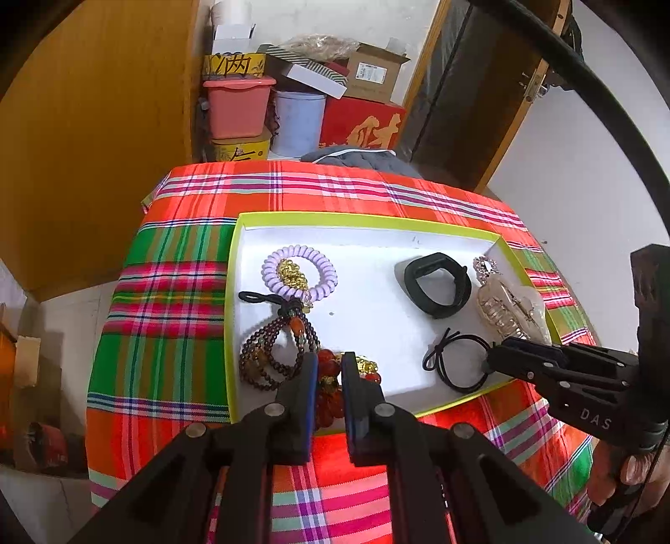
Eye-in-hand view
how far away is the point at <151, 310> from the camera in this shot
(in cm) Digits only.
14.9
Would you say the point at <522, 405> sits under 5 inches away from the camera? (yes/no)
no
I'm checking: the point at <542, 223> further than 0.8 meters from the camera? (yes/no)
yes
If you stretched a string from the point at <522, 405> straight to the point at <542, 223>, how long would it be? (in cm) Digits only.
183.3
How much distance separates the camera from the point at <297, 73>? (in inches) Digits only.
23.4
